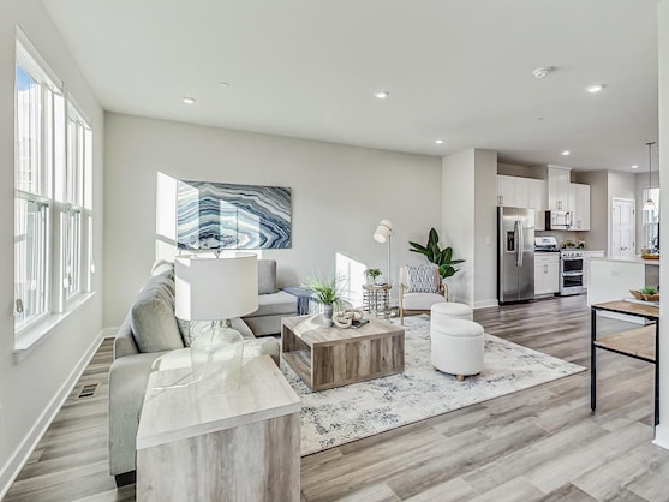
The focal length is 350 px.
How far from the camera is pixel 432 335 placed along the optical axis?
3.20 m

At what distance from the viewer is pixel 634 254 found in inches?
332

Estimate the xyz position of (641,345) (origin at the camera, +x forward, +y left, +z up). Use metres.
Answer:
(2.38, -2.17, -0.66)

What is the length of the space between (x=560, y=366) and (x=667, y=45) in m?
2.66

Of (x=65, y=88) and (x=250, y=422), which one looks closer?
(x=250, y=422)

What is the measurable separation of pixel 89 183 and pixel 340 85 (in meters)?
2.80

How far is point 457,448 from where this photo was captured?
6.78ft

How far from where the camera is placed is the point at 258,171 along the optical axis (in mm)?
5216

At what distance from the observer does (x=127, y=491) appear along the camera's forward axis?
179 centimetres

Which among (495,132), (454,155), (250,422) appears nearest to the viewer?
(250,422)

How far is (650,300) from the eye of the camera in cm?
278

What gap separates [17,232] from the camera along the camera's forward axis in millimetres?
2235

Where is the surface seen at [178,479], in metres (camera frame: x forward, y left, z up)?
(1.25, 0.54, -0.79)

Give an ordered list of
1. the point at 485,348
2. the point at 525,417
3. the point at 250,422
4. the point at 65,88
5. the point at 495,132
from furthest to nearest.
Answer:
the point at 495,132 → the point at 485,348 → the point at 65,88 → the point at 525,417 → the point at 250,422

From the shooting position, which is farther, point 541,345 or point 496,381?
point 541,345

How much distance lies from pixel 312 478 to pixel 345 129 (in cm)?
427

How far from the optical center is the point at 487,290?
6.21 m

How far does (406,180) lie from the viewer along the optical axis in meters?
6.37

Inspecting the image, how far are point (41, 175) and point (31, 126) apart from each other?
13.1 inches

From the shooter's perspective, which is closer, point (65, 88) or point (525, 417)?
point (525, 417)

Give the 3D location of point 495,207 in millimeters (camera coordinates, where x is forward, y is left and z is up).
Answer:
(6244, -2933, 798)

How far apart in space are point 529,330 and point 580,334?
603mm

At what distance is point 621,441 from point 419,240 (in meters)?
4.65
